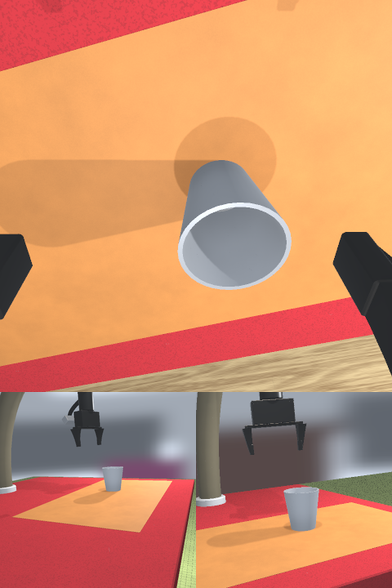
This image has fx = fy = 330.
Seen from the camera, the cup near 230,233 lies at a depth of 262 millimetres.
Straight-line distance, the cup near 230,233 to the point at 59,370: 301 millimetres.
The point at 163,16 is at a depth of 206 millimetres.
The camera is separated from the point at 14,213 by 275 millimetres.
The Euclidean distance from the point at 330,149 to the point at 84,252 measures 232 millimetres.
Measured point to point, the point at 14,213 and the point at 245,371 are 565 millimetres apart.
